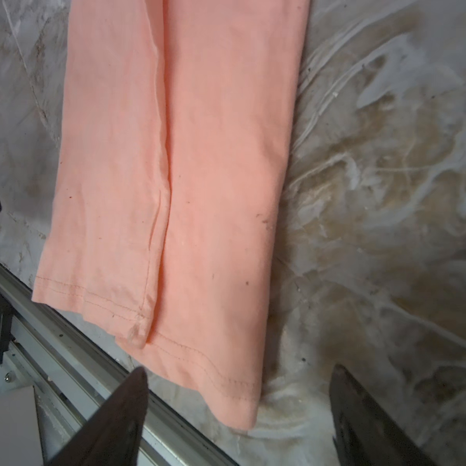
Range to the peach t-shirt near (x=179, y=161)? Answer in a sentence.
The image puts the peach t-shirt at a depth of 16.1 cm.
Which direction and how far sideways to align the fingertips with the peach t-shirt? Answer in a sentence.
In the left-right direction, the peach t-shirt is displaced from the claw by 3.5 cm to the left.
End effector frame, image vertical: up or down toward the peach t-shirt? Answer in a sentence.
In the gripper's camera frame, the direction toward the peach t-shirt is up.
